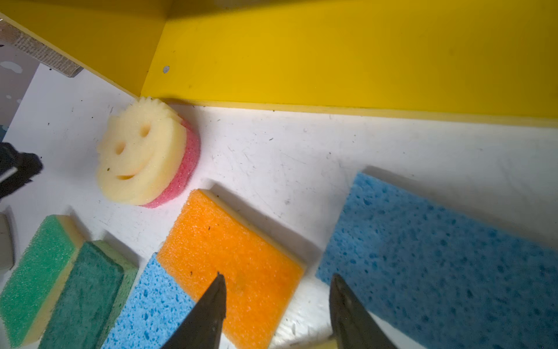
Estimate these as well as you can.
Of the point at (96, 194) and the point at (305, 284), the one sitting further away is the point at (96, 194).
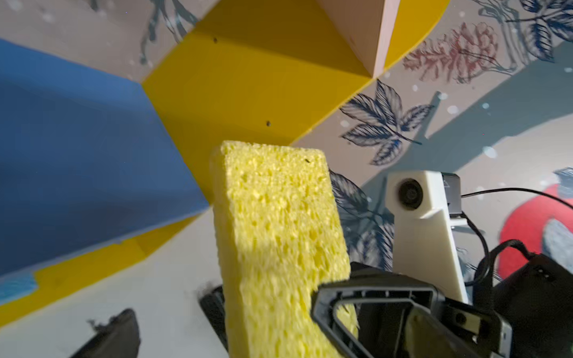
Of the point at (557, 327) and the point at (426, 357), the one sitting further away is the point at (557, 327).
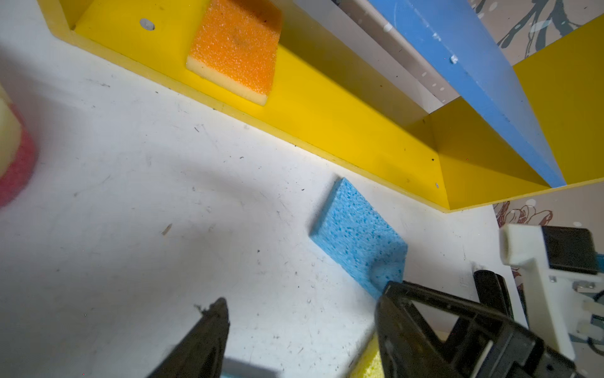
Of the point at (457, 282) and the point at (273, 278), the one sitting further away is the point at (457, 282).
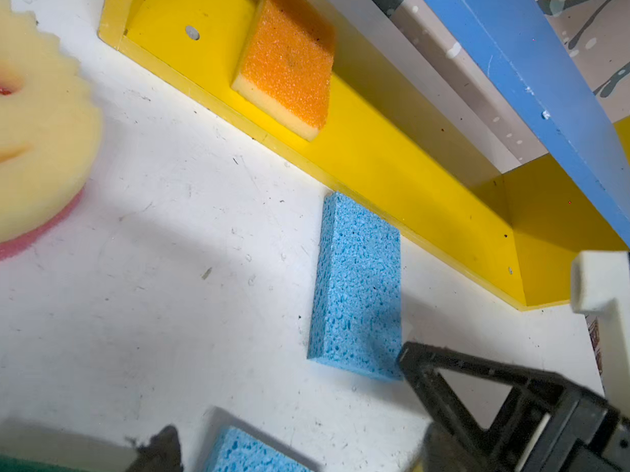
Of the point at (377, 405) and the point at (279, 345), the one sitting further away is the point at (377, 405).
